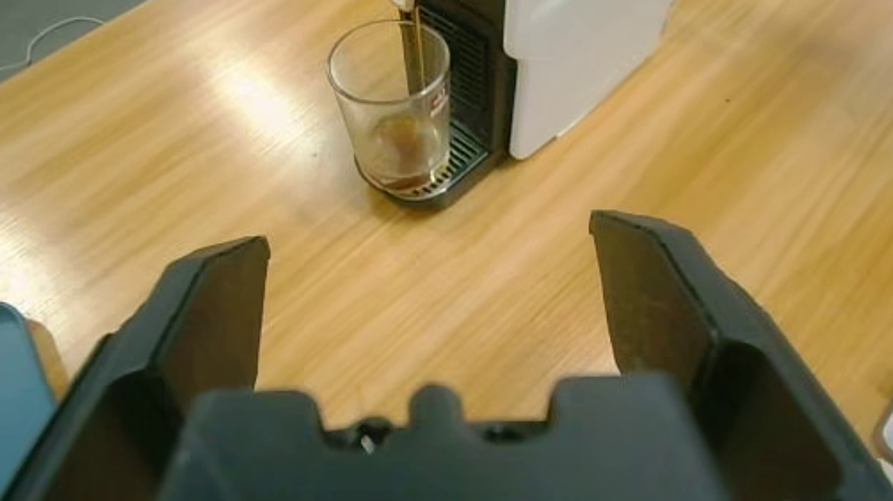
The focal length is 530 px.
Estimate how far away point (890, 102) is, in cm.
41.1
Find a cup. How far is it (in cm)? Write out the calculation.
Pixel: (388, 70)
Endpoints: (388, 20), (388, 190)
Span in the image = 190 - 20 = 170 px
Actual span ≈ 10.6 cm
Distance = focal length * actual span / span in the image = 530 * 10.6 / 170 = 33.0 cm
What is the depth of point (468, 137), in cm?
38.2
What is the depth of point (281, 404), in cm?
6.0
